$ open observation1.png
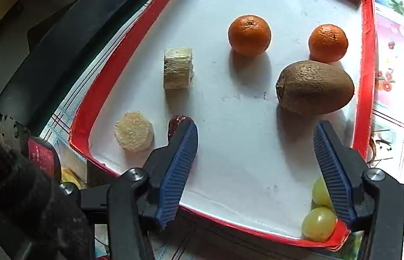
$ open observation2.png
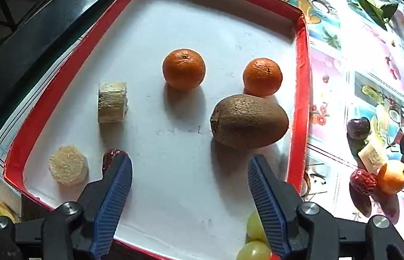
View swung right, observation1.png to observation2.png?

yes

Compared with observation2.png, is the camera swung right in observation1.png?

no

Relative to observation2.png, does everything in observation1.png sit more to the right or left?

right

